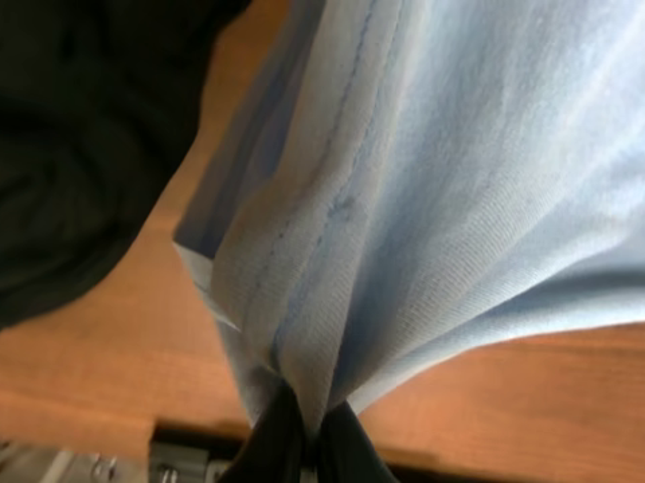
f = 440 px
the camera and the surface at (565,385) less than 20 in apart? yes
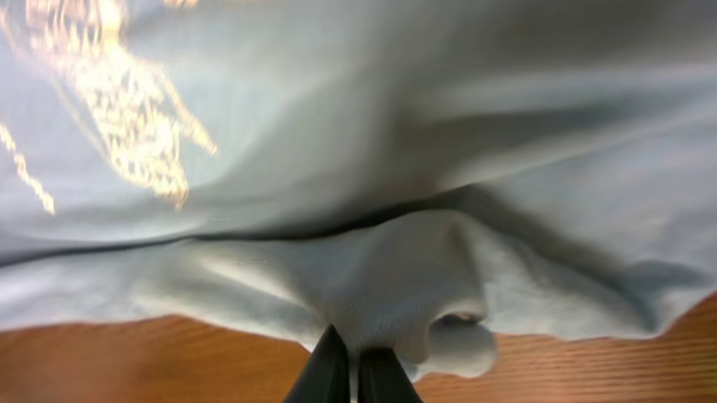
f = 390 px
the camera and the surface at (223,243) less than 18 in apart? yes
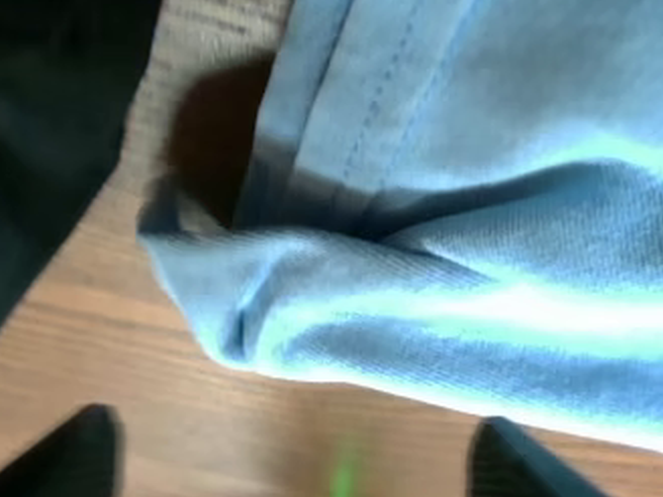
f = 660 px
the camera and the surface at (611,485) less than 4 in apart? no
